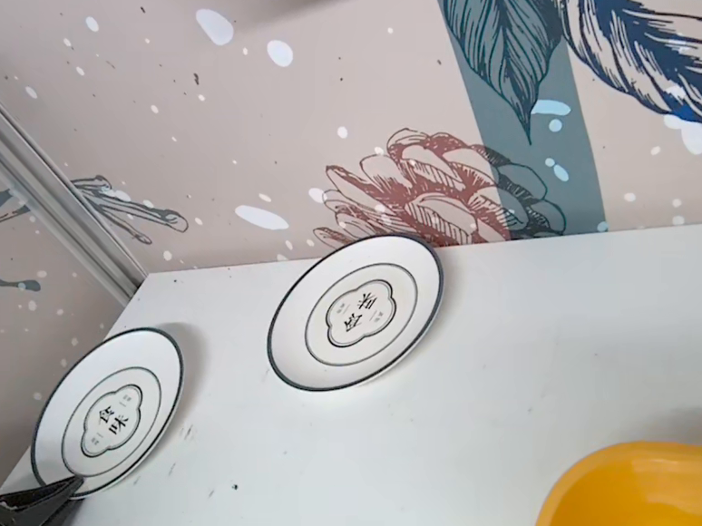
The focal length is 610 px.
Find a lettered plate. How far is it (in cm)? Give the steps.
Position in the image: (354, 314)
Edge pixels: (271, 363), (439, 262)
Apparent size = √((439 - 271)² + (363 - 262)²) = 196 px
True size ≈ 18.3 cm
Distance from the camera = focal length · true size / apparent size = 610 · 18.3 / 196 = 57.0 cm
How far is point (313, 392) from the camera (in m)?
0.53
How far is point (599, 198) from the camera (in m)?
0.52
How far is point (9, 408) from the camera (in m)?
0.74
